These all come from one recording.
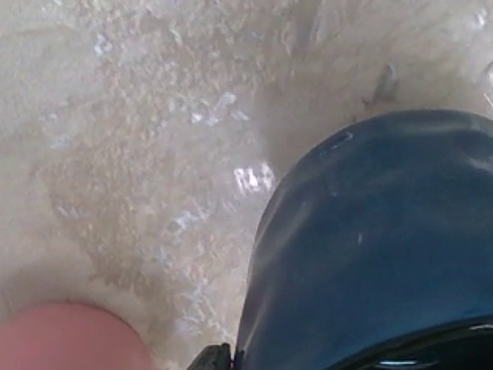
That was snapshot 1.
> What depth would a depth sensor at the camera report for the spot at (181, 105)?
~7.8 inches
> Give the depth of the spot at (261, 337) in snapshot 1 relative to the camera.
~4.5 inches
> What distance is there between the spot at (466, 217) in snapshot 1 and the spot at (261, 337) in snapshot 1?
~1.6 inches
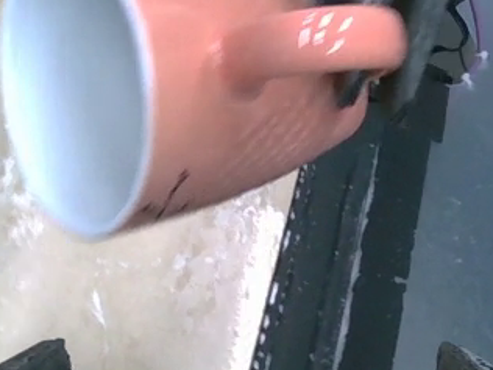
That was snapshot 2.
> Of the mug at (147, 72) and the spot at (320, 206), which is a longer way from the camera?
the spot at (320, 206)
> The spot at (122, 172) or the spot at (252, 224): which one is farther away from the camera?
the spot at (252, 224)
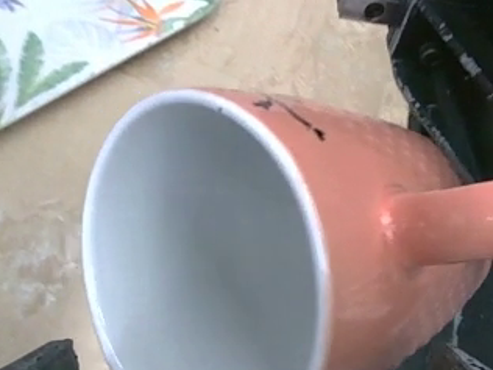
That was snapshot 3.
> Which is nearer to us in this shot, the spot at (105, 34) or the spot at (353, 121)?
the spot at (353, 121)
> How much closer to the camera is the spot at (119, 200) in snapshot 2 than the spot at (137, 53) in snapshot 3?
16.3 inches
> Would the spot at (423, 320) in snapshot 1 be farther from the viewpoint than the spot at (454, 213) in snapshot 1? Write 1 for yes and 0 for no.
0
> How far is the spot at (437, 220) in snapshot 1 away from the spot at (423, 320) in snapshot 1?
~1.0 inches
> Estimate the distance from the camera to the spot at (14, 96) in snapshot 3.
~22.0 inches
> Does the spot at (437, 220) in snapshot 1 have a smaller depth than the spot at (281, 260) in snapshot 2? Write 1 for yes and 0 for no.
1
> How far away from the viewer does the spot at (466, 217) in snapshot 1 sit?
~4.3 inches
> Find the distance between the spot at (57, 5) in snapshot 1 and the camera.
~7.3 inches
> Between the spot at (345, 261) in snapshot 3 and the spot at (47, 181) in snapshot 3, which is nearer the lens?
the spot at (345, 261) in snapshot 3
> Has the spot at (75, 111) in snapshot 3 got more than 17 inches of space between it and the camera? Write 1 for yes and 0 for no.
1
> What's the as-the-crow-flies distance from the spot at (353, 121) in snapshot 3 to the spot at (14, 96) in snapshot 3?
~18.3 inches
